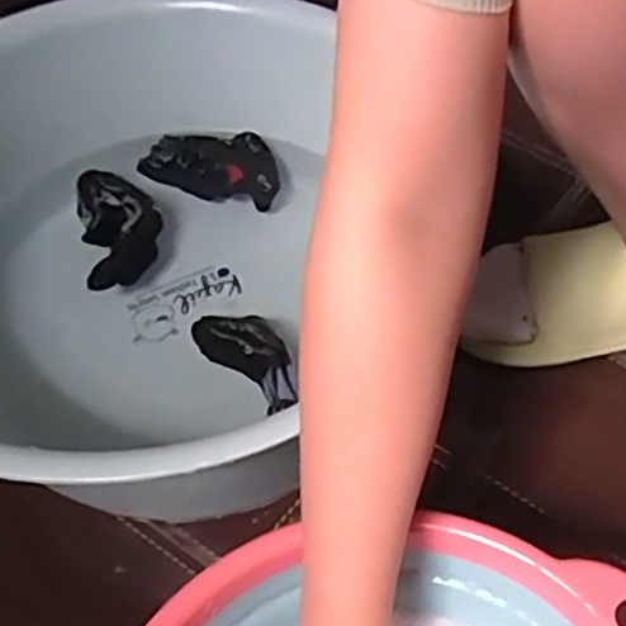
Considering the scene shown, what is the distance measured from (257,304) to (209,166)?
122 millimetres

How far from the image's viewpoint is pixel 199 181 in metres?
0.644

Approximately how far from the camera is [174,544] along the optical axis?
51.5 centimetres

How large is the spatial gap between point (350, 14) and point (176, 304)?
0.339m

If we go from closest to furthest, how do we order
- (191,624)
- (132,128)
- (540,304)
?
(191,624)
(540,304)
(132,128)

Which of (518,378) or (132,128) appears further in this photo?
(132,128)

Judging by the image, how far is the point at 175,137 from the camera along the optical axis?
0.670m

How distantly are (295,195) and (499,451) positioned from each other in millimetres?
254

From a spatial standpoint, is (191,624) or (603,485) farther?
(603,485)

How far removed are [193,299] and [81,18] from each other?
0.204 m

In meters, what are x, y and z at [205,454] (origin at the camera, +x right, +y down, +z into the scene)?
(-0.049, 0.068, 0.374)

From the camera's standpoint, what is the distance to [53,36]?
2.006 ft

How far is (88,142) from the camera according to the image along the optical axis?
64.9cm

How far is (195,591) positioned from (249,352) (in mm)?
190

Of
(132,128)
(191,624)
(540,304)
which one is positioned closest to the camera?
(191,624)

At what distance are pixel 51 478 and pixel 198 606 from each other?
0.091m

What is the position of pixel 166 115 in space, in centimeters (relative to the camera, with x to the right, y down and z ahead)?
(-10.8, -14.6, 66.8)

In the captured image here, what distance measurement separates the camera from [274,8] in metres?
0.623

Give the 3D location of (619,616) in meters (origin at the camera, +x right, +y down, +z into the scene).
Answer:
(0.146, 0.145, 0.342)

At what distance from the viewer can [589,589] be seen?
352 millimetres

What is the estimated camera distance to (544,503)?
1.874 ft

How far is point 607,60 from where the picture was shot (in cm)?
26.1
